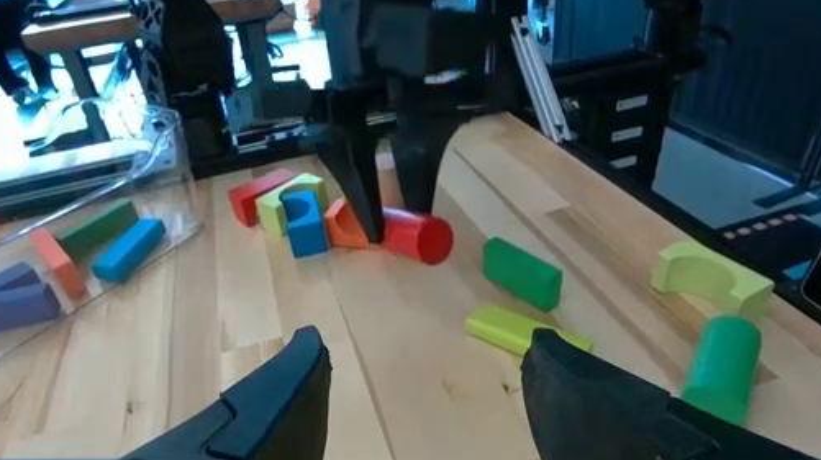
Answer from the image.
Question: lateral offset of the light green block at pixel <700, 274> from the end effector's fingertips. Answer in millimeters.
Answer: I'd say 202mm right.

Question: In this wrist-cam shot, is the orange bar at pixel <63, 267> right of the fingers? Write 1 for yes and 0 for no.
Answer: 0

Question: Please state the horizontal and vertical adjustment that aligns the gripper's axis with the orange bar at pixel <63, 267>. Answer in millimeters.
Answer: Move 257mm left and 87mm down.

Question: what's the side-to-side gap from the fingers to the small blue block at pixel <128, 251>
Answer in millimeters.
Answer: 221mm left.

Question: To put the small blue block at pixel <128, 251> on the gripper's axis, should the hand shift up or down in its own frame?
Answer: The gripper should go down.

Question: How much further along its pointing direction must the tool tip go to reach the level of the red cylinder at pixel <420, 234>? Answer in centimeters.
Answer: The red cylinder at pixel <420, 234> is 20.9cm ahead.

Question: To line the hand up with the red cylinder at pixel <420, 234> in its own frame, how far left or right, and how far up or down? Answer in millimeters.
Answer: Move the gripper 16mm right and 36mm down.

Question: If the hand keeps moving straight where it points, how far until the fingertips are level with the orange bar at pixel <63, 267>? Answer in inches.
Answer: Roughly 11.5in.

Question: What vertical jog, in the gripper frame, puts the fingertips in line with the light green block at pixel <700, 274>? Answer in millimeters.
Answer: Shift 68mm down.

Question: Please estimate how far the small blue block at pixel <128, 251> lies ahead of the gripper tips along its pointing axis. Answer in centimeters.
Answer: Roughly 32.9cm ahead of the tips.

